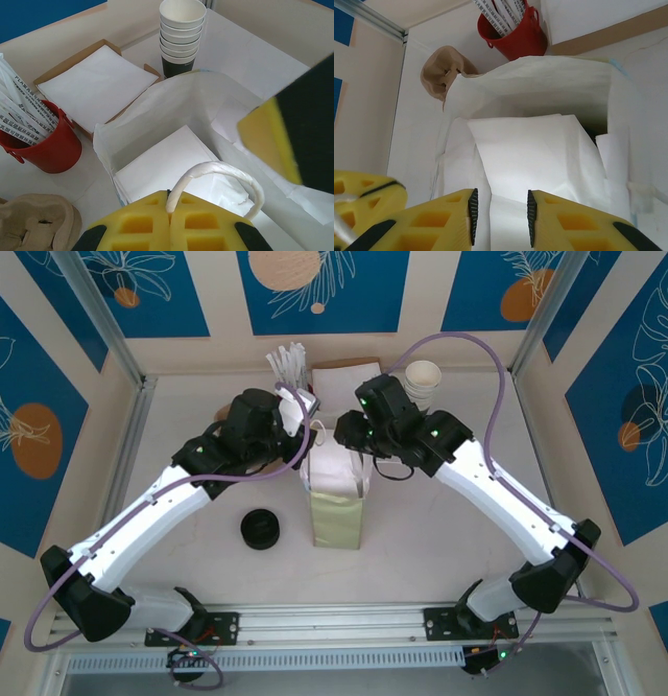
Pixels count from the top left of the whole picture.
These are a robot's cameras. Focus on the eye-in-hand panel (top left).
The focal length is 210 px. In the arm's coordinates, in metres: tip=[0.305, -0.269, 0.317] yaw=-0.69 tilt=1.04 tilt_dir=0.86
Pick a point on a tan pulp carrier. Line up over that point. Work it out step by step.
Tan pulp carrier: pixel (36, 222)
Going straight down, the gripper lands at: (170, 201)
Error right in the picture ≈ -0.196 m
Error up in the picture ≈ 0.027 m, ignoring height (the point only appears below the landing spot because of the viewpoint)
Picture right, in the arm's axes = (cos(yaw), sin(yaw)) = (cos(-0.69), sin(-0.69)) = (0.771, -0.637)
Picture up, in the arm's axes = (-sin(yaw), cos(yaw)) = (0.637, 0.771)
Move = error right × picture right + error up × picture up = -0.196 × (0.771, -0.637) + 0.027 × (0.637, 0.771) = (-0.134, 0.146) m
Target = tip + move = (0.305, -0.269) + (-0.134, 0.146) = (0.171, -0.123) m
Distance to move = √((-0.134)² + 0.146²) = 0.198 m
Lined up before moving (within 0.02 m)? 0.198 ≥ 0.02, so no
